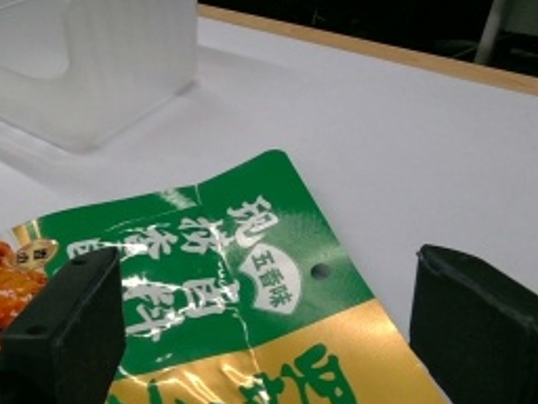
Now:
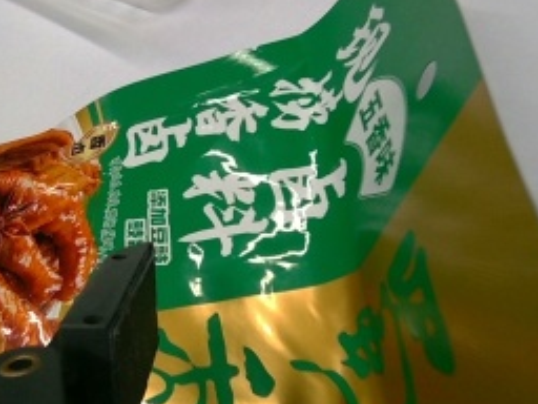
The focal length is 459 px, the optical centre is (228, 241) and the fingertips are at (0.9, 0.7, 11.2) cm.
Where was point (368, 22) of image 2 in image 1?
[256, 204]
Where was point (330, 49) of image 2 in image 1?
[222, 205]
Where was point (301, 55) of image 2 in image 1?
[197, 201]
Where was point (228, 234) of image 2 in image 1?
[156, 326]
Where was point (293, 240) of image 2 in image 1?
[202, 328]
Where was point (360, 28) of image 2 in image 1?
[248, 203]
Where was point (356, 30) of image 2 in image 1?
[245, 203]
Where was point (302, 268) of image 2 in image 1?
[209, 344]
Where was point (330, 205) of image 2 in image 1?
[226, 306]
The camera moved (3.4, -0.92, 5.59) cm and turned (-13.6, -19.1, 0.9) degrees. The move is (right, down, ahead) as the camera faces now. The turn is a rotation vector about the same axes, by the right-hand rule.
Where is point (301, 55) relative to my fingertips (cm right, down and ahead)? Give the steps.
Same point in image 1: (197, 201)
Lens distortion: small
With the camera's turn undone = (197, 201) rotated by (13.6, 19.1, -0.9) degrees = (355, 81)
Disparity in x = 355 - 301 = 54 px
Pixels from centre = 355 - 228 = 127 px
Depth = (focal length × move right - pixels from centre × move ahead) / disparity = (459 × 3.4 - 127 × 5.59) / 54 = (1560.6 - 709.93) / 54 = 850.67 / 54 = 15.8 cm
Right of the camera = (x - centre x) × depth / focal length = (301 - 228) × 15.8 / 459 = 2.5 cm
Down from the camera = (y - centre y) × depth / focal length = (55 - 241) × 15.8 / 459 = -6.4 cm
Offset = (right, down, depth) - fingertips = (2.5, -6.4, 15.8) - (0.9, 0.7, 11.2) = (1.6, -7.1, 4.6) cm
Would closing now pinch that exact spot? no
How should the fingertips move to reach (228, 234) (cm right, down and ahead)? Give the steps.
Same point in image 1: (156, 326)
Lens distortion: small
With the camera's turn undone = (156, 326) rotated by (13.6, 19.1, -0.9) degrees = (312, 215)
Disparity in x = 312 - 228 = 84 px
Pixels from centre = 312 - 228 = 84 px
Depth = (focal length × move right - pixels from centre × move ahead) / disparity = (459 × 3.4 - 84 × 5.59) / 84 = (1560.6 - 469.56) / 84 = 1091.04 / 84 = 13.0 cm
Right of the camera = (x - centre x) × depth / focal length = (228 - 228) × 13.0 / 459 = 0.0 cm
Down from the camera = (y - centre y) × depth / focal length = (234 - 241) × 13.0 / 459 = -0.2 cm
Offset = (right, down, depth) - fingertips = (0.0, -0.2, 13.0) - (0.9, 0.7, 11.2) = (-0.9, -0.9, 1.8) cm
Would closing now pinch that exact spot? no
